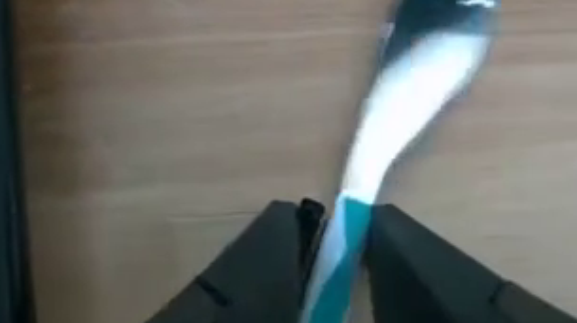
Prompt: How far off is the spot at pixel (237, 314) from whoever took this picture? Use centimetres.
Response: roughly 6.7 centimetres

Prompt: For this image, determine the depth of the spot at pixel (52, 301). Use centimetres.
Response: roughly 9.3 centimetres

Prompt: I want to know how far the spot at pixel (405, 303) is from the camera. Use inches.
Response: roughly 3.3 inches

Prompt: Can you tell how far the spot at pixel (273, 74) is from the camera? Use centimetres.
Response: roughly 9.7 centimetres

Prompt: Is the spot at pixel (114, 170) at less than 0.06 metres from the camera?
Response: no

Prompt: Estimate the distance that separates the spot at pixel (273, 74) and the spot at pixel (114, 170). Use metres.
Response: roughly 0.029 metres

